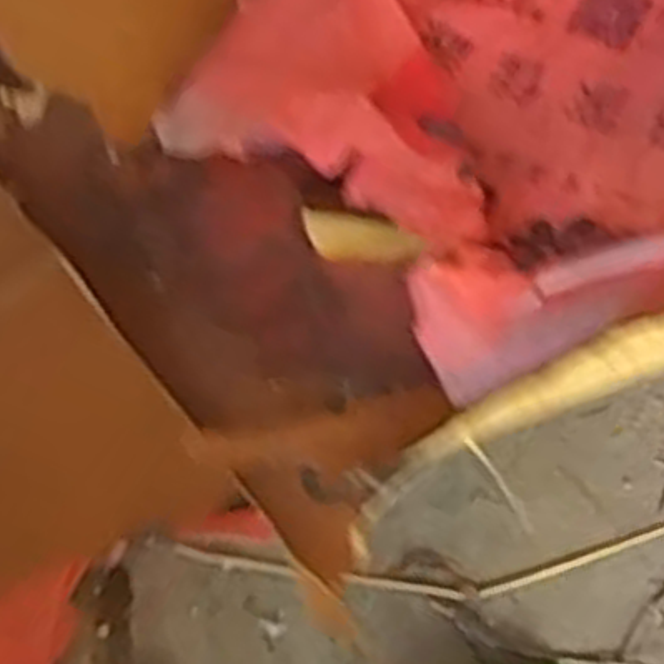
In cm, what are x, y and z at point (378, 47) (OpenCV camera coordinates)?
(1.5, -8.9, 39.3)

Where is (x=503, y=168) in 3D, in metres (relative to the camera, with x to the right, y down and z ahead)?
(0.053, -0.050, 0.380)

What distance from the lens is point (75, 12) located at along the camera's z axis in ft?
1.32

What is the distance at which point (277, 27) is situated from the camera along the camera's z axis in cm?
40.0

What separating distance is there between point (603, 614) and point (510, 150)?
1.717 ft

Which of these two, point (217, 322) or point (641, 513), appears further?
point (641, 513)

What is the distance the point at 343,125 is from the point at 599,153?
8.2 cm

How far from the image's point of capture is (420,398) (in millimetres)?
352

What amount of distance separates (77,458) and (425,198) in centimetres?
15.3

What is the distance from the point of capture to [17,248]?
17.21 inches

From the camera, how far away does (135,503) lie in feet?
1.35

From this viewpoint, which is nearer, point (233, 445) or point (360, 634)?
point (233, 445)

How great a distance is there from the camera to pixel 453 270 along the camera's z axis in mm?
330

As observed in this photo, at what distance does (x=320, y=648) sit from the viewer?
0.84 m

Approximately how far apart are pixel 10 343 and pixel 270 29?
137 mm

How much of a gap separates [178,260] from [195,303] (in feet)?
0.05

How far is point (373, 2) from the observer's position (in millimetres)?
410

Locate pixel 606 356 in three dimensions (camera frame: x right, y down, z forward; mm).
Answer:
(69, 6, 304)

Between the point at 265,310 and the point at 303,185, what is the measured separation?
4.3 centimetres

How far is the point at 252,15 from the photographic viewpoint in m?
0.40

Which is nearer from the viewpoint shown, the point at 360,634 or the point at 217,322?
the point at 217,322
